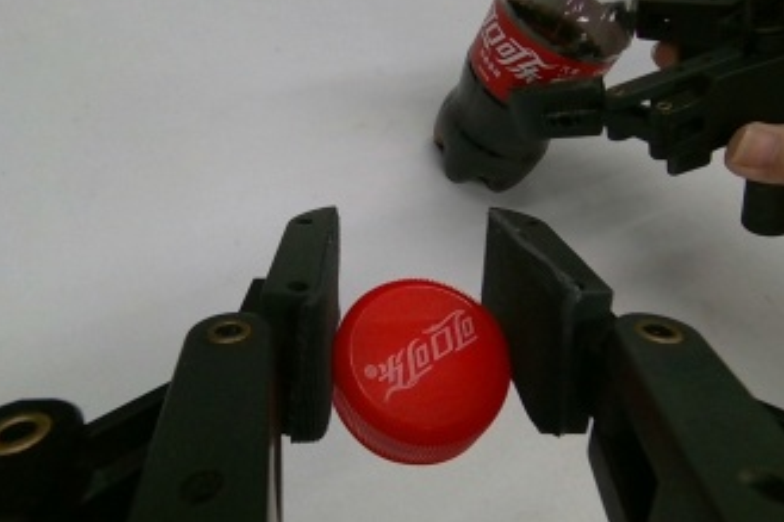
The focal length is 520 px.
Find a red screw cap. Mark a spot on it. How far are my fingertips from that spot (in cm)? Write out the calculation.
Where the fingertips would meet: at (423, 277), depth ≈ 11.2 cm
Red screw cap: at (420, 365), depth ≈ 8.8 cm
Ahead = object depth - fingertip depth = 8.8 - 11.2 = -2.4 cm
Right of the fingertips ≈ -0.3 cm
Down from the fingertips ≈ 1.4 cm
Distance = sqrt(ahead^2 + right^2 + down^2) = sqrt((-2.4)^2 + (-0.3)^2 + 1.4^2) = 2.8 cm
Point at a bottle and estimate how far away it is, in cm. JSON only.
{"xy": [520, 75], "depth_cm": 22.8}
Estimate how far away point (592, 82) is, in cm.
21.0
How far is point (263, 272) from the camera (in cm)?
23.5
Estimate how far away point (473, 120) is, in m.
0.26
